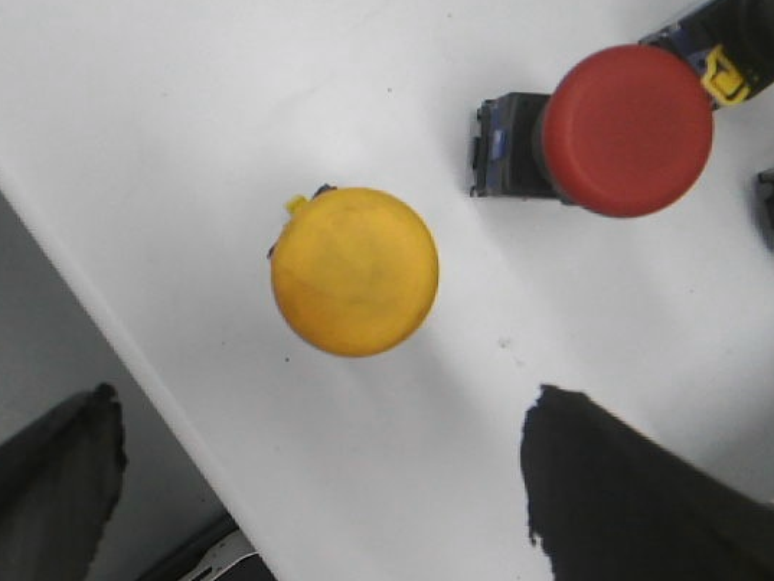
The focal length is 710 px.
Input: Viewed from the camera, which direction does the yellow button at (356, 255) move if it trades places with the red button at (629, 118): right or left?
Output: Right
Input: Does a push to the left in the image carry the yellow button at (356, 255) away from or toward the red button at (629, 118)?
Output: Away from
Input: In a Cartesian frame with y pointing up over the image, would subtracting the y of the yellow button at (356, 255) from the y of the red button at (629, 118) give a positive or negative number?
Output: Positive
